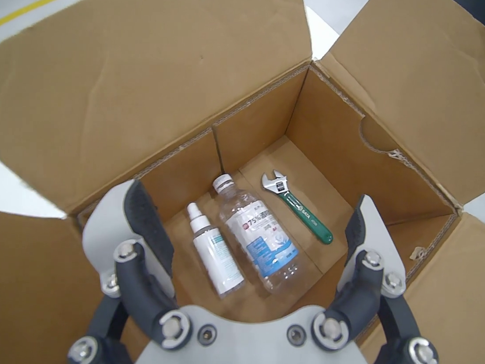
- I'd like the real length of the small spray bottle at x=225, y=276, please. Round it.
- Approx. 14 centimetres.
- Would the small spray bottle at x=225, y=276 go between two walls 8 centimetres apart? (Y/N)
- Y.
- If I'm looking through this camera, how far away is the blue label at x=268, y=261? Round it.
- Approx. 26 centimetres.
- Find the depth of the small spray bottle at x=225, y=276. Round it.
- Approx. 27 centimetres.
